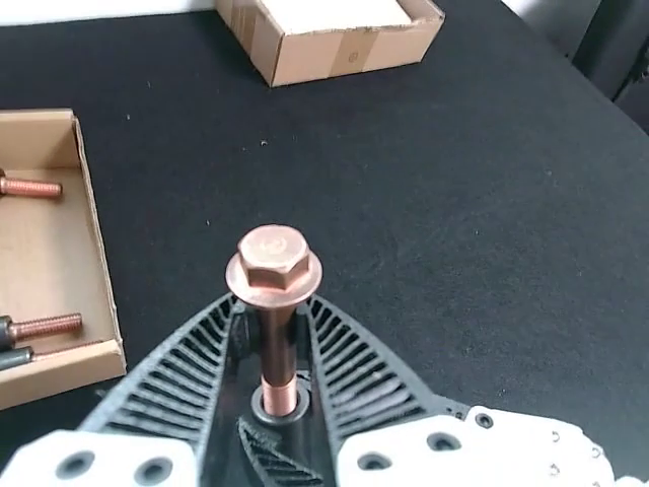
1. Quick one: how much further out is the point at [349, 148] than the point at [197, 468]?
311 millimeters
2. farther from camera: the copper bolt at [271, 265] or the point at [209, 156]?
The point at [209, 156]
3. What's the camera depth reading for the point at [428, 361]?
296 millimeters
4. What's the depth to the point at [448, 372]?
295 millimeters
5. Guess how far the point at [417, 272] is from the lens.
332 millimeters
